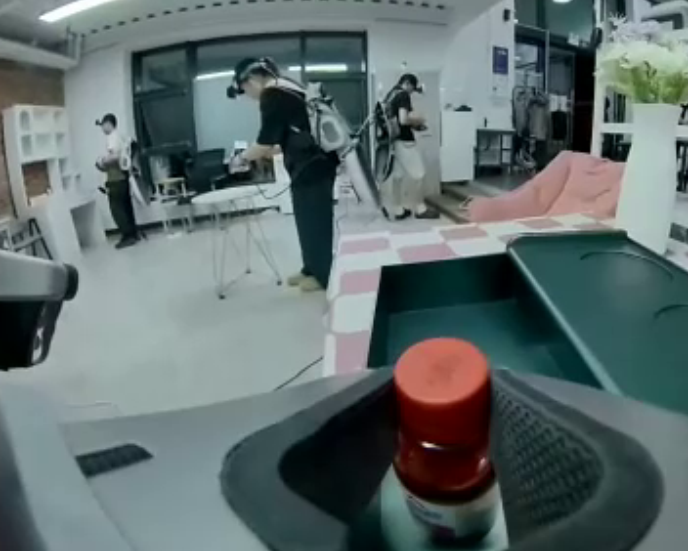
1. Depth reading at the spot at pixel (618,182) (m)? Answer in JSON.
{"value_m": 0.84}
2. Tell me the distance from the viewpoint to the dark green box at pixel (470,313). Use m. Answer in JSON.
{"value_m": 0.27}
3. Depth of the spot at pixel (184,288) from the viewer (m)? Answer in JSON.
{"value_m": 2.41}
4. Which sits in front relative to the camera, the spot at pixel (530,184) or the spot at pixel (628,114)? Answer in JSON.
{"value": "spot at pixel (530,184)"}
